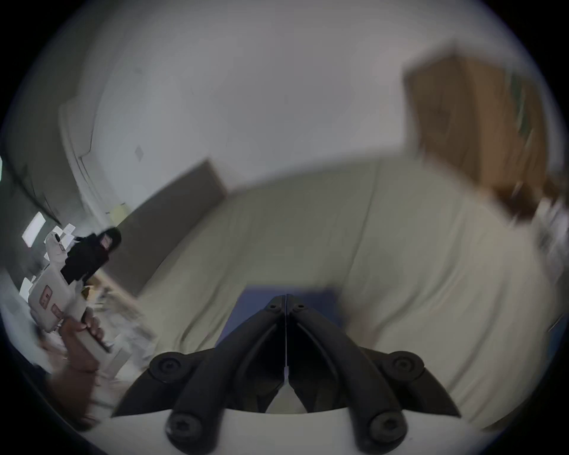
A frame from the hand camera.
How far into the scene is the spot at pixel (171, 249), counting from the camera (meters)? Maybe 0.879 meters.
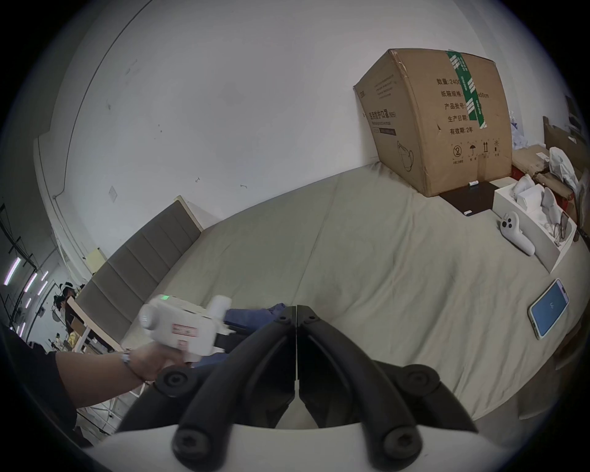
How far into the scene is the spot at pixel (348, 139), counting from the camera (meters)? Maybe 0.924 meters.
